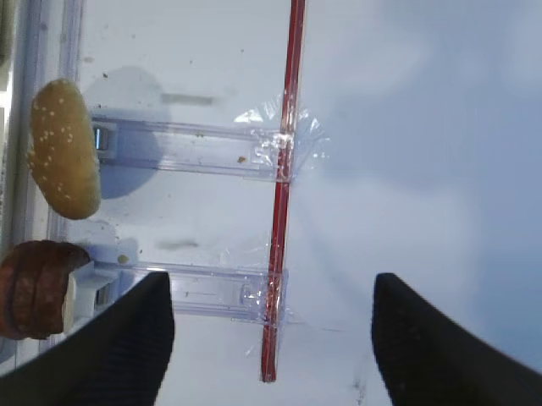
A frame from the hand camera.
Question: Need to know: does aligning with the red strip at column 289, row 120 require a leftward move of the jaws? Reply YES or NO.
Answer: NO

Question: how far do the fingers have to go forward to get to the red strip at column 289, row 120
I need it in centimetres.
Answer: 21.0 centimetres

